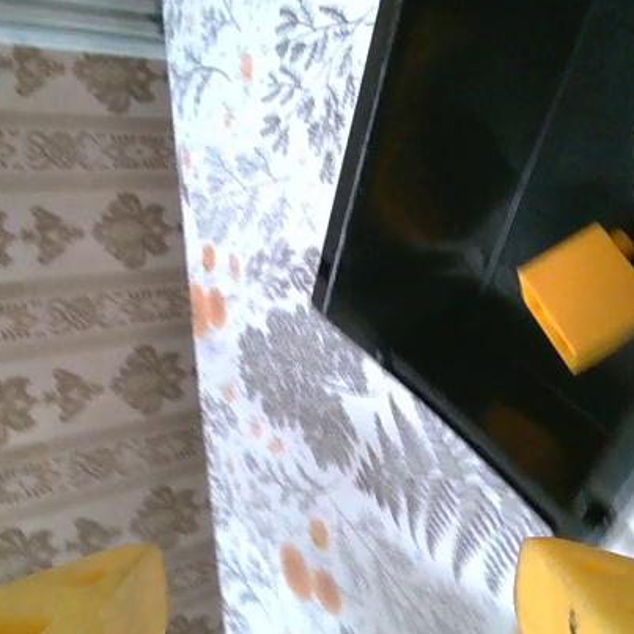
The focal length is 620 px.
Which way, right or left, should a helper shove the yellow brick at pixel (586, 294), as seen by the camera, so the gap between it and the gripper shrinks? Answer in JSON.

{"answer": "left"}

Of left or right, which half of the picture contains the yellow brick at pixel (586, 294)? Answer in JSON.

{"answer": "right"}

